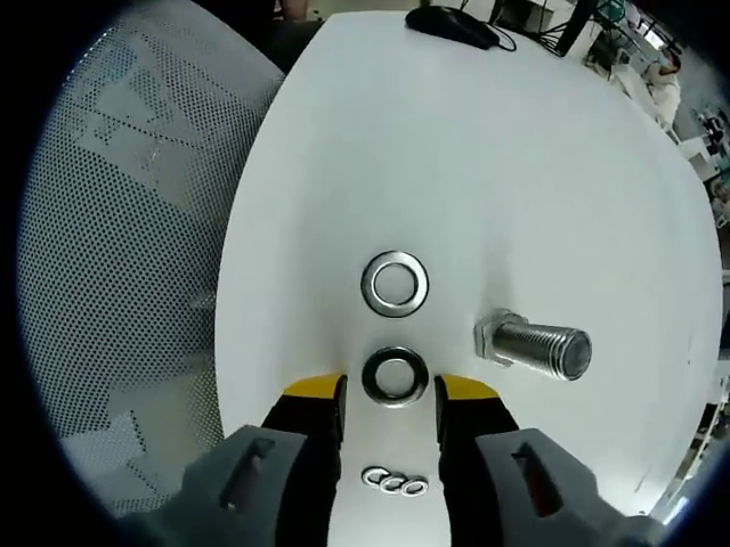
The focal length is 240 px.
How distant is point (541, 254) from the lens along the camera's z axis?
0.13 meters

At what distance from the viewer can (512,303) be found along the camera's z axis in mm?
128

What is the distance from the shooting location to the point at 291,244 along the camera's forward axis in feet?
0.45

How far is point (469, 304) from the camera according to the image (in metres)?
0.13

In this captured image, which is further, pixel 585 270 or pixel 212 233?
pixel 212 233

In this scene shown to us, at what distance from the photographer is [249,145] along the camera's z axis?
6.58 inches

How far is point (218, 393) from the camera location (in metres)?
0.12

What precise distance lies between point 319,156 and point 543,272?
167 mm

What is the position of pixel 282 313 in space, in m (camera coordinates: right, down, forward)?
(-0.057, 0.024, 0.132)

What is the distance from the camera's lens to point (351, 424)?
12.1 cm

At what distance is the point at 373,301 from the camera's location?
130 millimetres

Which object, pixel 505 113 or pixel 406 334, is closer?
pixel 406 334

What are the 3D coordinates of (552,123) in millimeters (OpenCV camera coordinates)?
(162, -140, 148)

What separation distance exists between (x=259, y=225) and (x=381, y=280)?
8.7 cm

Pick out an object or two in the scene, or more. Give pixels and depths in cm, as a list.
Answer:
- dark washer (395, 376): 12.5 cm
- threaded stud (536, 347): 8.0 cm
- white table (479, 171): 14.1 cm

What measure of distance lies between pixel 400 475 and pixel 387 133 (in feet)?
0.76

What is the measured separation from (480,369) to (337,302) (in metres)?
0.09
